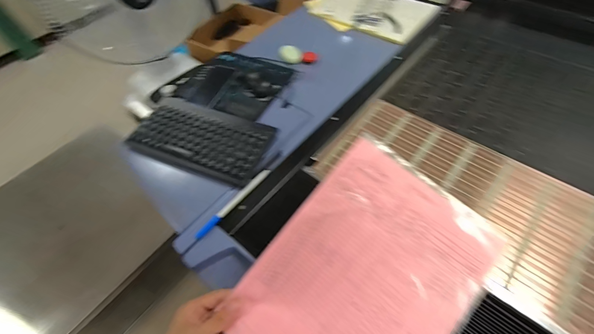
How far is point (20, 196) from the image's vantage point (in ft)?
2.725

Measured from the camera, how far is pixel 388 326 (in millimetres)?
315

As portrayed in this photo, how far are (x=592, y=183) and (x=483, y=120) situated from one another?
0.212 metres

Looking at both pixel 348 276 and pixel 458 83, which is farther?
pixel 458 83

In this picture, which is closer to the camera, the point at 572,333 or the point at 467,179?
the point at 572,333

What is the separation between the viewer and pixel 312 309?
1.114 ft

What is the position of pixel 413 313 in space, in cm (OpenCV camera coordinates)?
(12.7, 16.1, 31.6)

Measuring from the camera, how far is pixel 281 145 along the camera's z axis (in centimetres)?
59.5

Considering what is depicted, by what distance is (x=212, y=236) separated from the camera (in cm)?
48.8

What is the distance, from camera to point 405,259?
1.128 ft

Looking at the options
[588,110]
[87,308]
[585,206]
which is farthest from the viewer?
[87,308]

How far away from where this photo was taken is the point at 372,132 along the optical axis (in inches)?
23.84

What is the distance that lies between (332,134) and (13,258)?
94.6 centimetres

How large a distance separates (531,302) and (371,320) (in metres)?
0.269

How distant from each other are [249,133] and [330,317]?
379mm

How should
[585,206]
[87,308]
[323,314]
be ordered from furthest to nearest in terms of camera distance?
[87,308] > [585,206] > [323,314]

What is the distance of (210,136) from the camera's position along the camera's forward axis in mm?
589

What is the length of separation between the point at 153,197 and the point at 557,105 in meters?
0.890

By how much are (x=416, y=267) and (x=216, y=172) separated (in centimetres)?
37.7

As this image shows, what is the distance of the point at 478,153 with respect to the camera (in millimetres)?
561

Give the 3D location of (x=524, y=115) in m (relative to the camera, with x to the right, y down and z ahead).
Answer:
(0.492, -0.110, 0.624)

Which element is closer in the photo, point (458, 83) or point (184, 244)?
point (184, 244)

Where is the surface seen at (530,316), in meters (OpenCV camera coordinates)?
(0.328, 0.210, 0.405)
